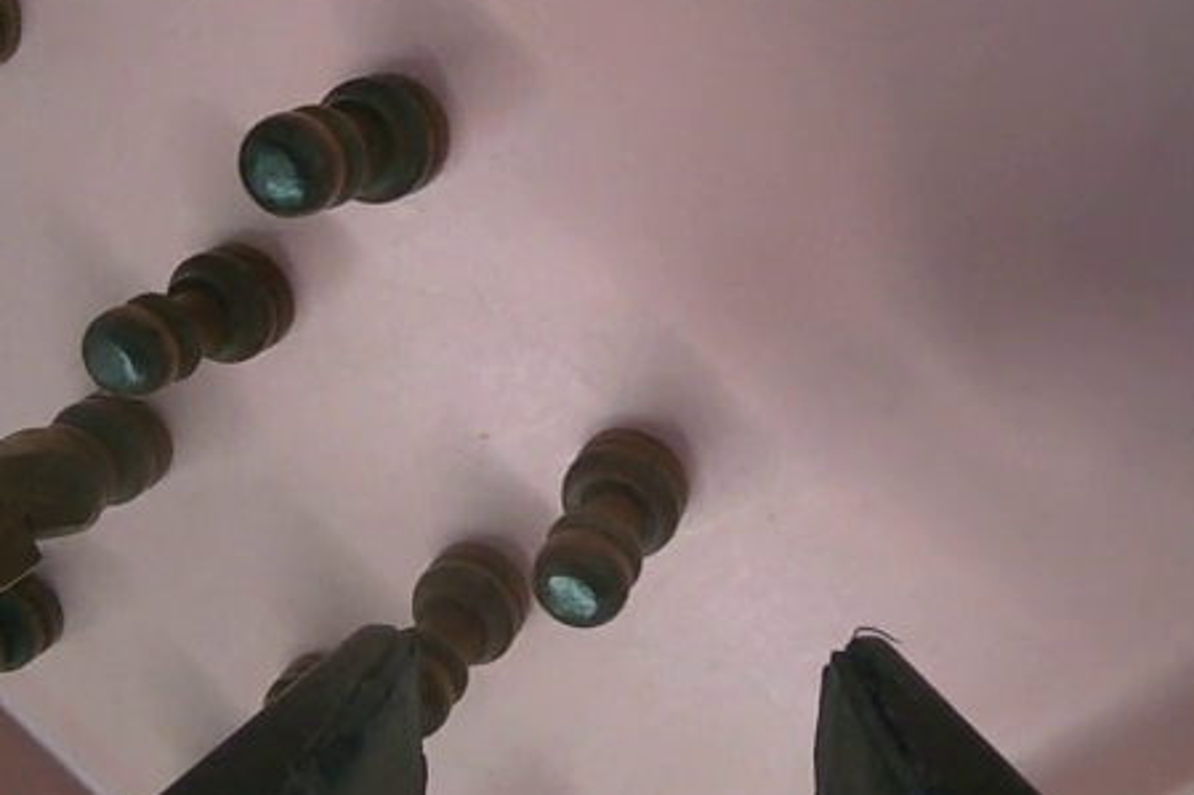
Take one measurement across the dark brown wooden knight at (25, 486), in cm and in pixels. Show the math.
Physical span ~ 1.4 cm
Edges: (1, 439), (51, 536)
Apparent span = sqrt((51 - 1)**2 + (536 - 439)**2) = 109 px
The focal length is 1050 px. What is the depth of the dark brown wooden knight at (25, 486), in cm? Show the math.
Depth = focal length * physical span / apparent span = 1050 * 1.4 / 109 = 13.5 cm
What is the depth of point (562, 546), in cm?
11.6
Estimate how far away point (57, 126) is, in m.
0.146
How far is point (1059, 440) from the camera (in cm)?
12.2
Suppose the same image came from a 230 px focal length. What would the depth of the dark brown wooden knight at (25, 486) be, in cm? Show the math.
Depth = focal length * physical span / apparent span = 230 * 1.4 / 109 = 3.0 cm
